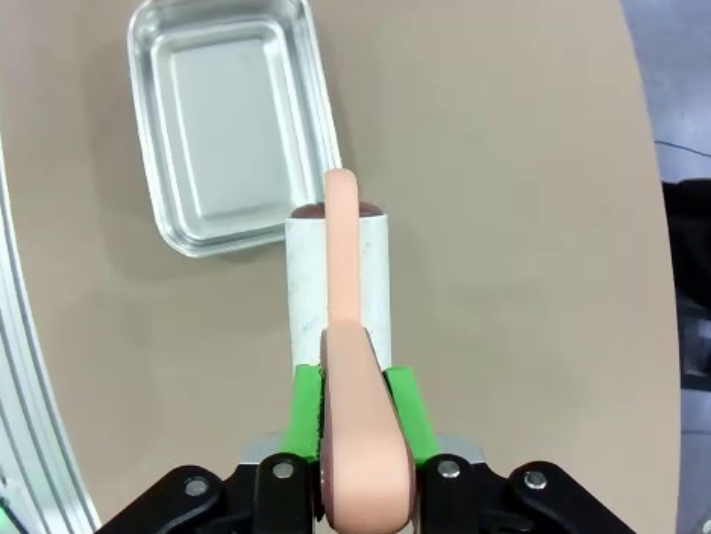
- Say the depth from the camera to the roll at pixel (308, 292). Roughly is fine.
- roughly 20 cm
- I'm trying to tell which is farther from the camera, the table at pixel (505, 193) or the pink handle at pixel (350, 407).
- the table
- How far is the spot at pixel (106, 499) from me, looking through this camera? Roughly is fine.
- roughly 39 cm
